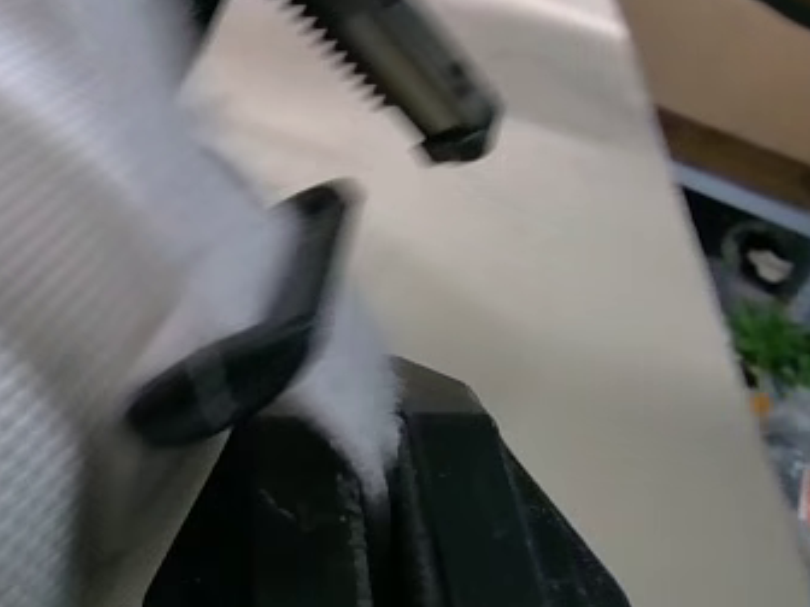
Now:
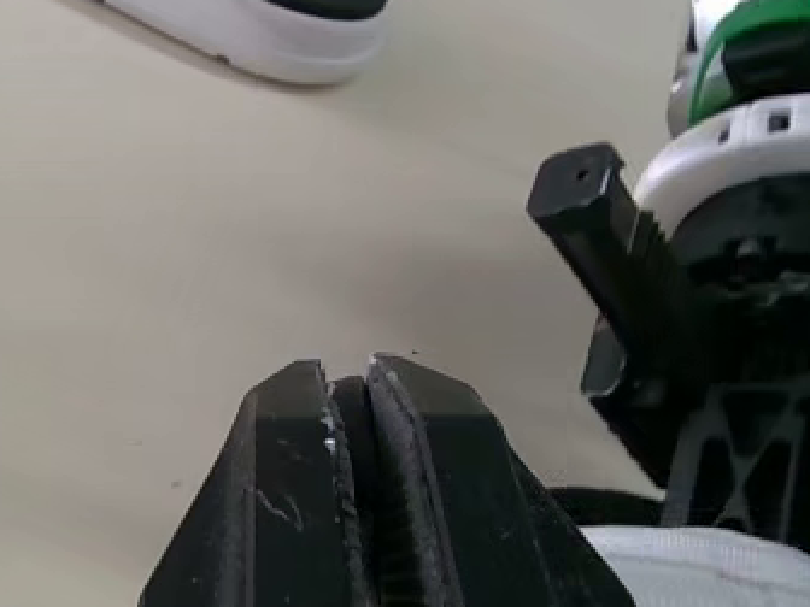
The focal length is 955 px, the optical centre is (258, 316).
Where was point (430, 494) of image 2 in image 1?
on the gripper
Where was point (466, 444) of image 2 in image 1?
on the gripper
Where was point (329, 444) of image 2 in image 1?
on the gripper
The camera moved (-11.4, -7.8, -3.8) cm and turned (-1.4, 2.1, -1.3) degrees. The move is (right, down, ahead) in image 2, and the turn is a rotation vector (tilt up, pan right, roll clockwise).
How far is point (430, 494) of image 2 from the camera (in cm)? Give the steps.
Same point in image 1: it moves with the camera, so can't triangulate
Estimated depth ~ 7.0 cm
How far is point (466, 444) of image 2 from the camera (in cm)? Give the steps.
Same point in image 1: it moves with the camera, so can't triangulate
Estimated depth ~ 7.5 cm
